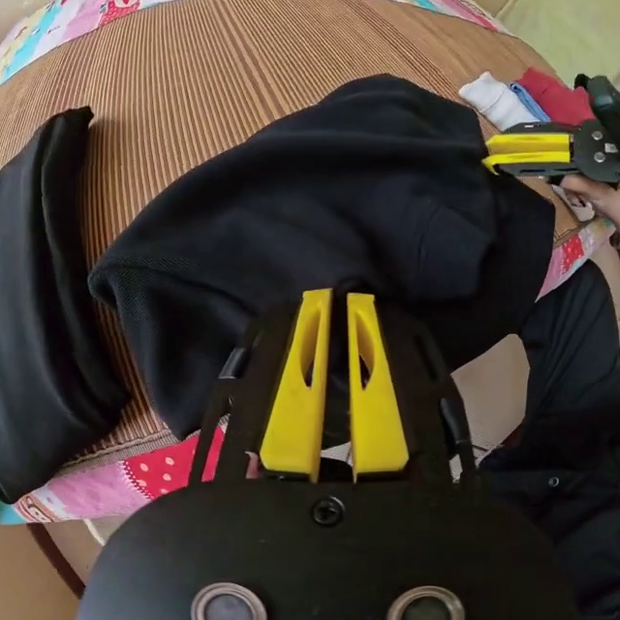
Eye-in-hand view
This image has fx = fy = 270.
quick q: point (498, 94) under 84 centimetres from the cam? Yes
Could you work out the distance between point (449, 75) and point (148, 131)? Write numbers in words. Seventy-one centimetres
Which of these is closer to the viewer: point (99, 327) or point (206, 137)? Point (99, 327)
